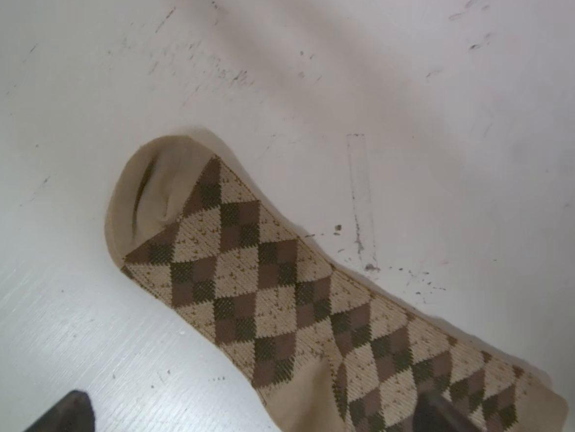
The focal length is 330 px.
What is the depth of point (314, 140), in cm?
21.3
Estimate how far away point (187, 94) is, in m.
0.202
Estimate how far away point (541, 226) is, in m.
0.235
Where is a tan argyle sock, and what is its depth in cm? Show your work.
Position in the image: (338, 357)
Endpoints: (271, 417), (364, 284)
Size in pixels = √((364 - 271)² + (417 - 284)²) = 162 px
Real size ≈ 9.2 cm
Depth = focal length · real size / size in pixels = 330 · 9.2 / 162 = 18.7 cm
